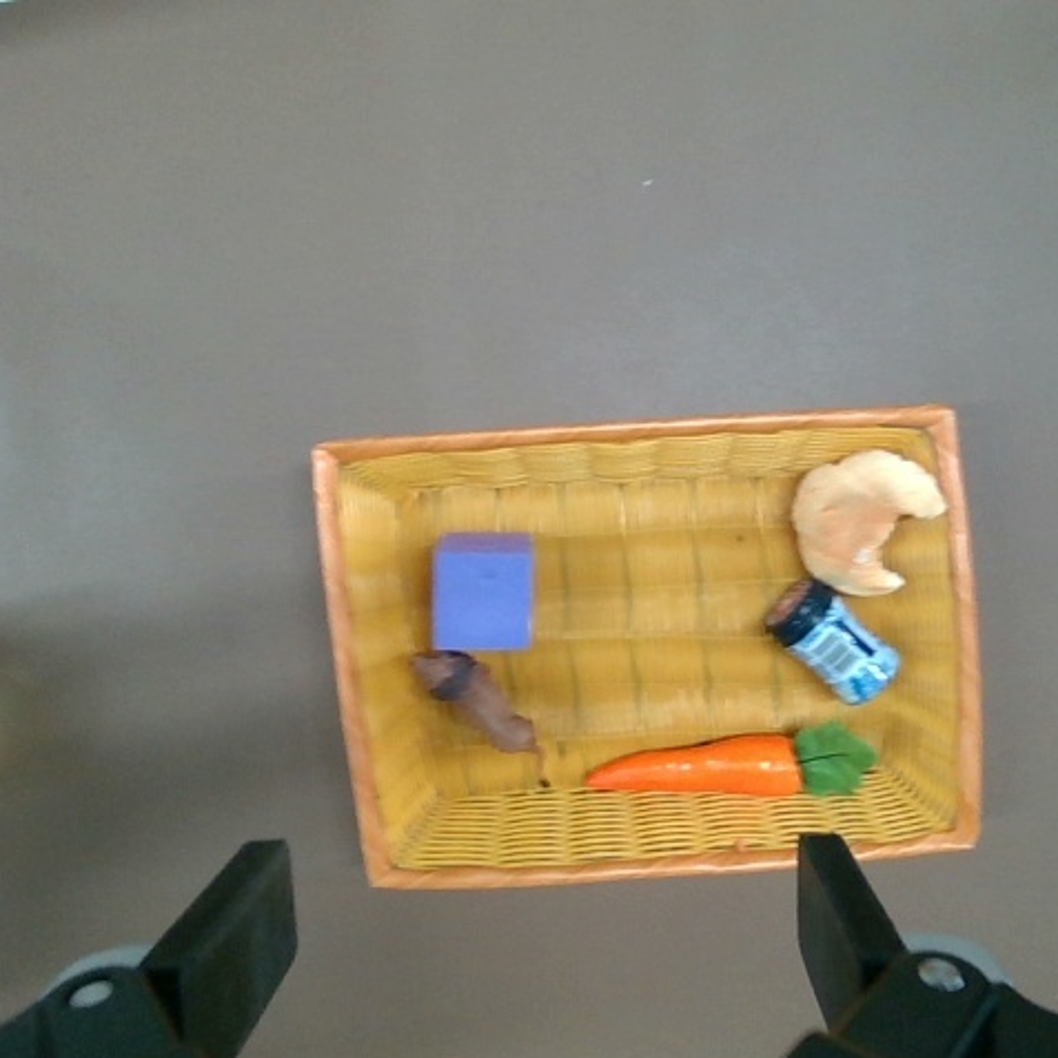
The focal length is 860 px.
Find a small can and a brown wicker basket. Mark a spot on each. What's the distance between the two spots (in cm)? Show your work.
Small can: pixel (810, 619), depth ≈ 55.1 cm
Brown wicker basket: pixel (657, 520), depth ≈ 58.5 cm
Offset in the image plane ≈ 11.6 cm
Depth offset = 58.5 − 55.1 = 3.4 cm
Straight-line distance = √(offset in the image plane² + depth offset²) = √(11.6² + 3.4²) = 12.1 cm
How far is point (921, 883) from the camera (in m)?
0.61
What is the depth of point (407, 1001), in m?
0.61
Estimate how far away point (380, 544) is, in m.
0.56
